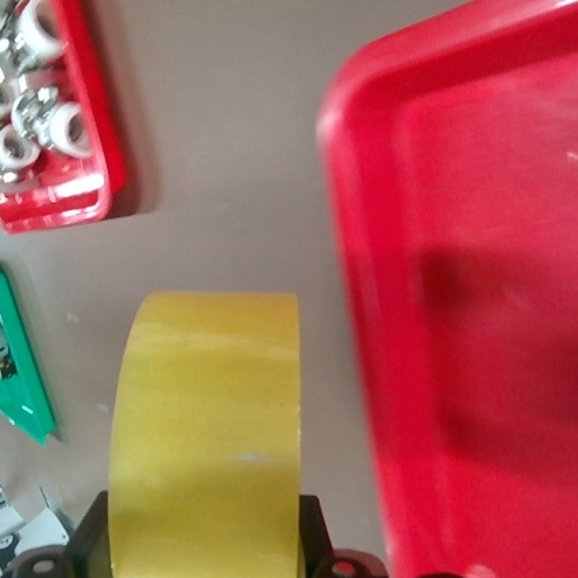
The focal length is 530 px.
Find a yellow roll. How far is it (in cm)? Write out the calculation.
Location: (205, 461)
Edge pixels: (111, 459), (298, 459)
Apparent size = 298 - 111 = 187 px
Physical size ~ 4.6 cm
Depth = focal length * physical size / apparent size = 530 * 4.6 / 187 = 13.0 cm
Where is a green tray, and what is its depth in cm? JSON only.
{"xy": [29, 406], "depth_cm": 98.8}
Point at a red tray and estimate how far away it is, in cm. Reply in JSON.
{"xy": [499, 137], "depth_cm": 22.0}
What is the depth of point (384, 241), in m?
0.264
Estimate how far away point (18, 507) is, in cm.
159.7
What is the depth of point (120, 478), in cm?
13.0
